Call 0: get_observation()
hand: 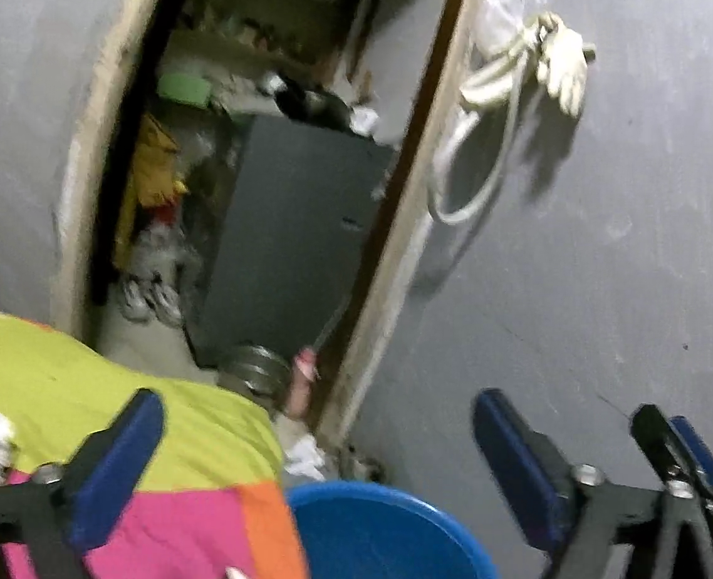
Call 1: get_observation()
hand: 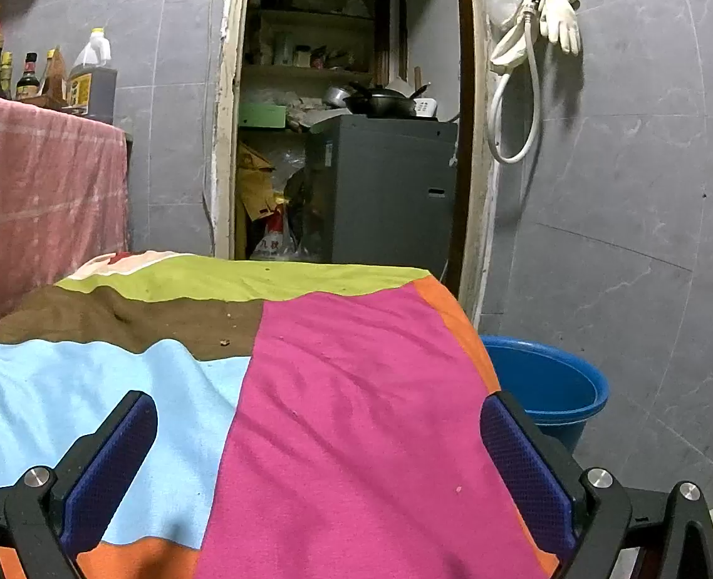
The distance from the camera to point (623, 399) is 66.6 centimeters.
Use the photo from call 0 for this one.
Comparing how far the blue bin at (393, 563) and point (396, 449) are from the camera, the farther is point (396, 449).
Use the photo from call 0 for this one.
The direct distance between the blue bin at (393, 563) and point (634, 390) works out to 44.0 centimeters.
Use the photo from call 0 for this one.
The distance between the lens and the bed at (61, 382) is 25.2 centimeters.
